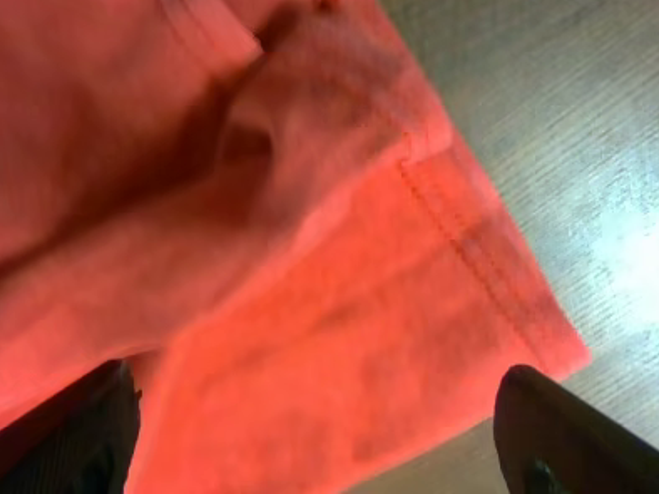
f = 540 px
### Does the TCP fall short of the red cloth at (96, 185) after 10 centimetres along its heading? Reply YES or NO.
NO.

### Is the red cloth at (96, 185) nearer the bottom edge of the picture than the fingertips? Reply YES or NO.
NO.

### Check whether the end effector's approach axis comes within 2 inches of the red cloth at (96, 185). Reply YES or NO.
NO.

